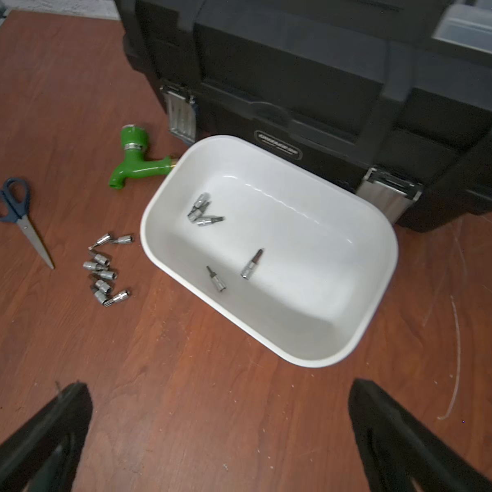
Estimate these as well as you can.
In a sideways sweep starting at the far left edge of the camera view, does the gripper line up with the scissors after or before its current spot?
before
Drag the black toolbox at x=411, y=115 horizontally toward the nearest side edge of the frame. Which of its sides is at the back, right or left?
left
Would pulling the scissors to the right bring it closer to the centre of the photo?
yes
